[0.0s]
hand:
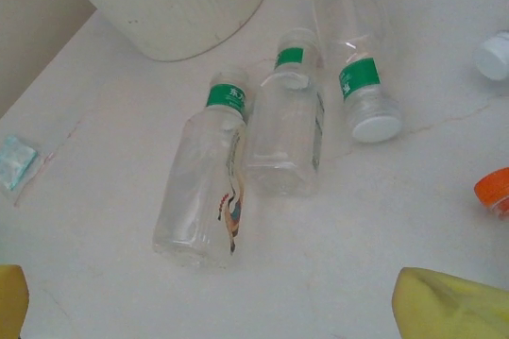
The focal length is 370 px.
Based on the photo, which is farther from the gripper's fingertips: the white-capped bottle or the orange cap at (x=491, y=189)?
orange cap
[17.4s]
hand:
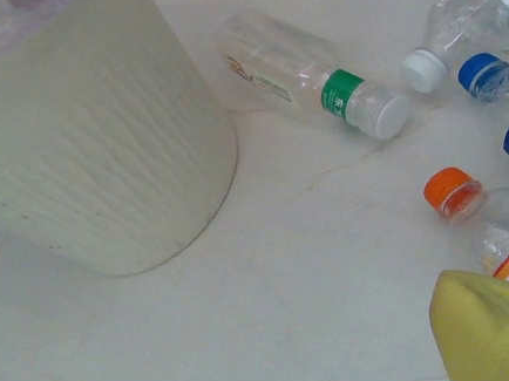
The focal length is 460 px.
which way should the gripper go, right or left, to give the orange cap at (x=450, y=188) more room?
left
